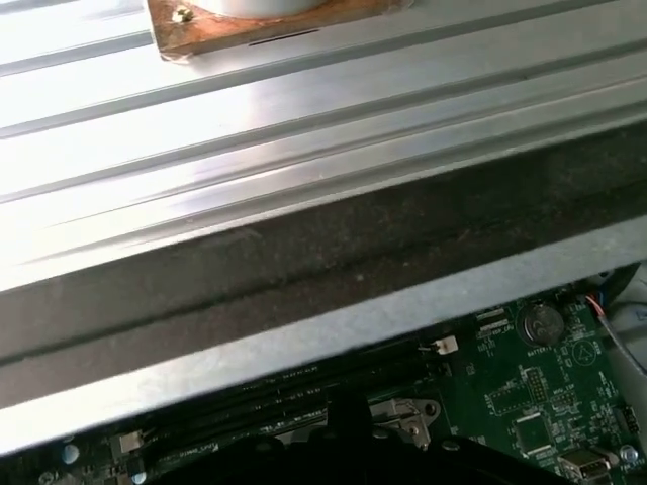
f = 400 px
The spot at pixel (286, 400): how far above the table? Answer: It's 0.9in up.
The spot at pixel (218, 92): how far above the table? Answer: Its height is 0.0in.
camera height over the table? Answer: The camera is at 8.6in.
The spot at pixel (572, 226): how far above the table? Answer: It's 6.6in up.
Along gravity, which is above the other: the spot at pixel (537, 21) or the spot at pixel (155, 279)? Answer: The spot at pixel (155, 279) is higher.
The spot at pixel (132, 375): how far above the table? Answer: It's 6.7in up.
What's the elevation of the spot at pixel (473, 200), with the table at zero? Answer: It's 6.7in up.
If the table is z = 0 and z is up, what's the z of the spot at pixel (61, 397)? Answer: It's 6.7in up.
